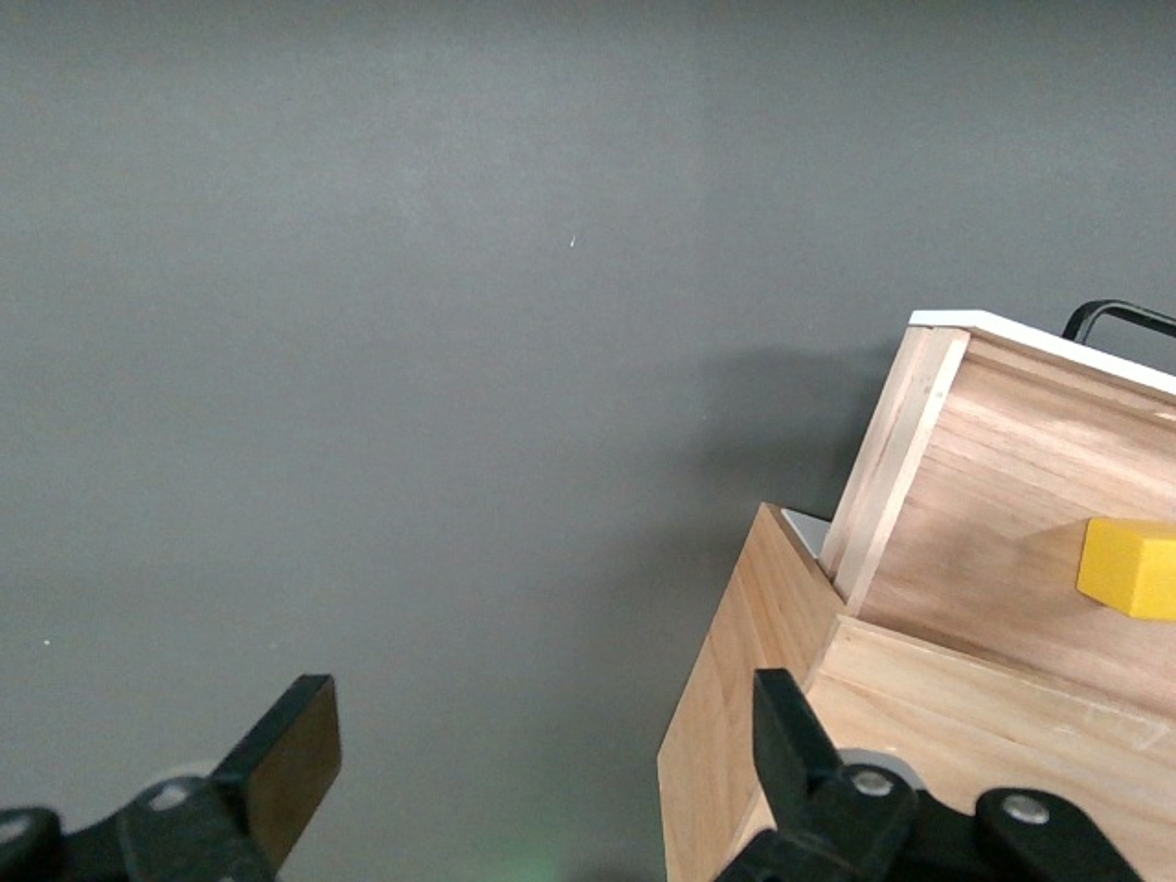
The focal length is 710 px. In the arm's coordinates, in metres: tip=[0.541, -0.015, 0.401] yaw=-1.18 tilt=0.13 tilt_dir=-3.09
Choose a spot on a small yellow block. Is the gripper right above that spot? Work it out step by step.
Small yellow block: at (1129, 555)
Spot straight below the gripper: (603, 416)
Error right in the picture ≈ 0.319 m
Error up in the picture ≈ -0.063 m
Picture right, in the arm's axes = (cos(yaw), sin(yaw)) = (cos(-1.18), sin(-1.18)) = (0.381, -0.925)
Picture up, in the arm's axes = (-sin(yaw), cos(yaw)) = (0.925, 0.381)
Move = error right * picture right + error up * picture up = 0.319 * (0.381, -0.925) + (-0.063) * (0.925, 0.381) = (0.063, -0.319) m
Target = tip + move = (0.541, -0.015) + (0.063, -0.319) = (0.604, -0.334) m
Distance to move = sqrt(0.063^2 + (-0.319)^2) = 0.325 m
Lined up (within 0.02 m)? 0.325 >= 0.02, so no
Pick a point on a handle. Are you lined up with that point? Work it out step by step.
Handle: at (1079, 326)
Spot straight below the gripper: (603, 416)
Error right in the picture ≈ 0.277 m
Error up in the picture ≈ 0.073 m
Picture right, in the arm's axes = (cos(yaw), sin(yaw)) = (cos(-1.18), sin(-1.18)) = (0.381, -0.925)
Picture up, in the arm's axes = (-sin(yaw), cos(yaw)) = (0.925, 0.381)
Move = error right * picture right + error up * picture up = 0.277 * (0.381, -0.925) + 0.073 * (0.925, 0.381) = (0.173, -0.228) m
Target = tip + move = (0.541, -0.015) + (0.173, -0.228) = (0.714, -0.243) m
Distance to move = sqrt(0.173^2 + (-0.228)^2) = 0.286 m
Lined up (within 0.02 m)? 0.286 >= 0.02, so no
